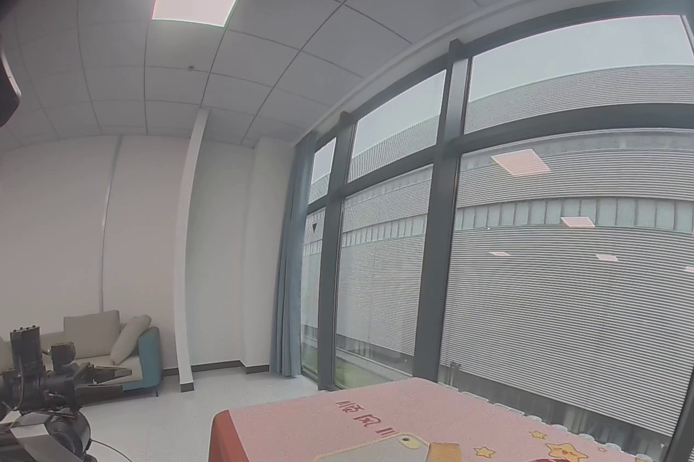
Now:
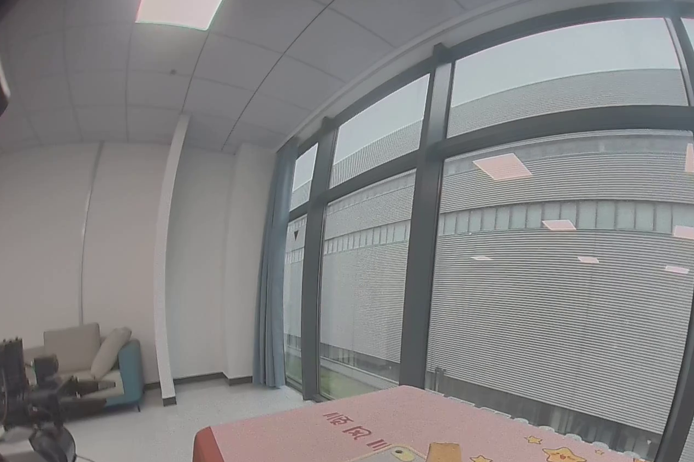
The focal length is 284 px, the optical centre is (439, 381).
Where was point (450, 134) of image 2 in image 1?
[468, 130]
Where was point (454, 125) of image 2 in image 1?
[471, 120]
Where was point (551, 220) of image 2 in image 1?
[570, 216]
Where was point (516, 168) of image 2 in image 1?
[535, 163]
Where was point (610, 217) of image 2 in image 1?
[630, 215]
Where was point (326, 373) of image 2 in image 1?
[341, 364]
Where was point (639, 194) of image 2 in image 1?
[656, 194]
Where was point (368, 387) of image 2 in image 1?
[382, 379]
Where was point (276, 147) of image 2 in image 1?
[295, 141]
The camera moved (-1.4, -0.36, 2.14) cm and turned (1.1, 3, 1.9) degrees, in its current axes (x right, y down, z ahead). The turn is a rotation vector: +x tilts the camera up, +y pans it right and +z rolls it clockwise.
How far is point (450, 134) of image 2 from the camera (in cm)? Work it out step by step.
Same point in image 1: (468, 130)
Lens distortion: too large to triangulate
Estimated depth ≈ 147.9 cm
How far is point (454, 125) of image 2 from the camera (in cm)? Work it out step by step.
Same point in image 1: (471, 120)
Lens distortion: too large to triangulate
Estimated depth ≈ 144.5 cm
